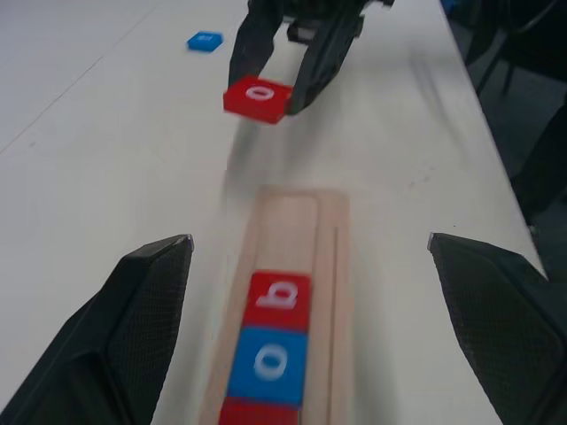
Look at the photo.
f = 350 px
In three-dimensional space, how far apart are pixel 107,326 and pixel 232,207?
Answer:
16.8 cm
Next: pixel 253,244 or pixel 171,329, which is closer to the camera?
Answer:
pixel 171,329
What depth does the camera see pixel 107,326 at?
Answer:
6.1 cm
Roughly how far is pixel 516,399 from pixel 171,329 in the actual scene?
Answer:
7.6 cm
